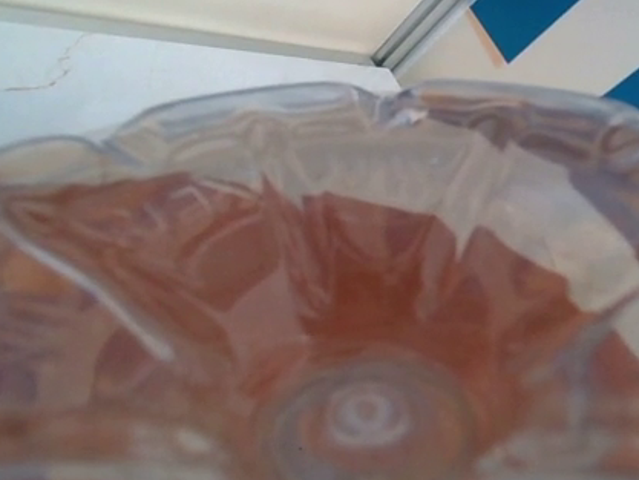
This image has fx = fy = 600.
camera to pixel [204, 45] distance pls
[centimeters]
62.8 cm

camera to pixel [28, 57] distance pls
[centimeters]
47.9 cm

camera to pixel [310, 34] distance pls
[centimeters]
74.4 cm

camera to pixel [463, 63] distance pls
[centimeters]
80.6 cm

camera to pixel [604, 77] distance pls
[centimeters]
68.3 cm

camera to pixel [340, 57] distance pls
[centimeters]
79.9 cm

